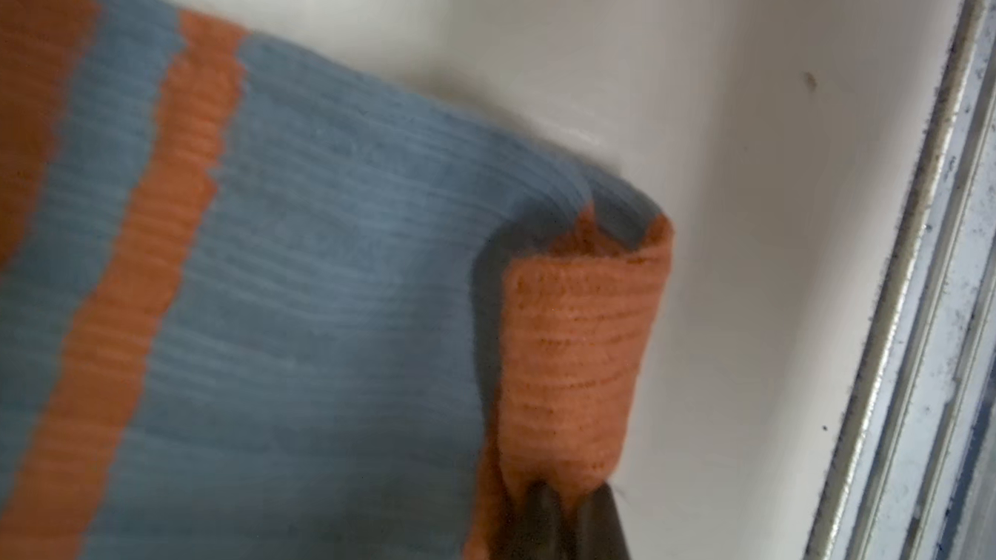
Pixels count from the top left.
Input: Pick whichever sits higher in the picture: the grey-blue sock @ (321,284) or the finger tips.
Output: the grey-blue sock @ (321,284)
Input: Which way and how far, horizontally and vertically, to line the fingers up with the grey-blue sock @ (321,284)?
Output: left 0.036m, up 0.048m
